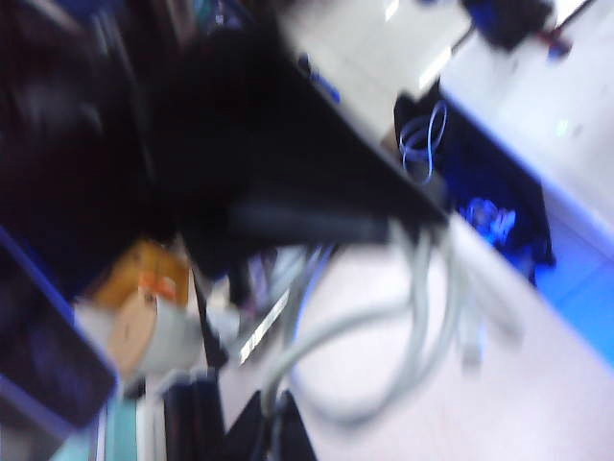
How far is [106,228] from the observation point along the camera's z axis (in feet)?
0.461

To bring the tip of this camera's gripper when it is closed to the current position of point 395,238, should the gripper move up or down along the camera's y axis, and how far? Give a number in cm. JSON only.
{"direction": "up", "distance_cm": 3.6}

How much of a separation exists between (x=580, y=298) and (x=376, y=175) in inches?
43.92

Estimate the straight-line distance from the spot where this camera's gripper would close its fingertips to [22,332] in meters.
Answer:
0.067

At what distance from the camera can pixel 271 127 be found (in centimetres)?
12.4

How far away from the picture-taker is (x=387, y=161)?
12.5cm

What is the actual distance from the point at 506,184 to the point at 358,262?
71.5 centimetres

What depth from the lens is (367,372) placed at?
0.366m

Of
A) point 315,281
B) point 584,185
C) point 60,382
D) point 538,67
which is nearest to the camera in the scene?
point 60,382

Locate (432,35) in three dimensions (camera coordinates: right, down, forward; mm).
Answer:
(526, -884, 1969)

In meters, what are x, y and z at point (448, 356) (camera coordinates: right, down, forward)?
(0.099, 0.093, 0.324)

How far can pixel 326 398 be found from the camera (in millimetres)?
384

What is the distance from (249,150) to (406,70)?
6.718ft

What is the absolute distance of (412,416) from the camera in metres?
0.324

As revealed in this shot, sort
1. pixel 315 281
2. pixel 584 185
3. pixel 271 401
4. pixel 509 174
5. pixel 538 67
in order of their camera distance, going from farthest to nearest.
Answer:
pixel 509 174 > pixel 315 281 > pixel 538 67 > pixel 584 185 > pixel 271 401

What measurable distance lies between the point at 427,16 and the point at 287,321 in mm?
2010

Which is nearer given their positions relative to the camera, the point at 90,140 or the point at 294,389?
the point at 90,140

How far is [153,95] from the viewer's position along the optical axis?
4.48 inches

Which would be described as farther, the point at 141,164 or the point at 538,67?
the point at 538,67

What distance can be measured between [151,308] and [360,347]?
0.268m

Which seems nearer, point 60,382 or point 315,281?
point 60,382

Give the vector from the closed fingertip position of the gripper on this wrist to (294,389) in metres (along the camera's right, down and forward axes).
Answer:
(-0.011, 0.112, 0.319)

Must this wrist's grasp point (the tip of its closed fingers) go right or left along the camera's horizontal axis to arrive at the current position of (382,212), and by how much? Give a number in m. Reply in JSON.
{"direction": "right", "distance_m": 0.028}

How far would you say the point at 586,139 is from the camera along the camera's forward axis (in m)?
0.322

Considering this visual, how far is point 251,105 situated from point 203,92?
0.53 inches

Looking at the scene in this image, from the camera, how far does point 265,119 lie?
124 mm

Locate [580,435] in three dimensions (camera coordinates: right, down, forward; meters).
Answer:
(0.152, 0.117, 0.250)
